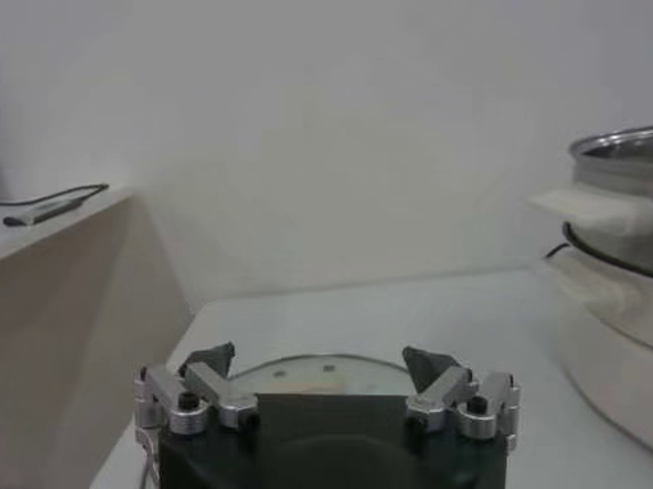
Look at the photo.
What's the depth of the spot at 9,113 in this frame? 62.6cm, roughly.
Which is nearer to us in this shot, the spot at 483,347 or the spot at 31,48? That would be the spot at 483,347.
I'd like to know which is nearer the camera: the spot at 371,368 or the spot at 266,91. The spot at 371,368 is nearer the lens.
how far away is the spot at 112,80 from the spot at 31,48 Best guess: 12.2cm.
How far away does the spot at 112,80 sit from the point where this was shot? That's 61.1cm.
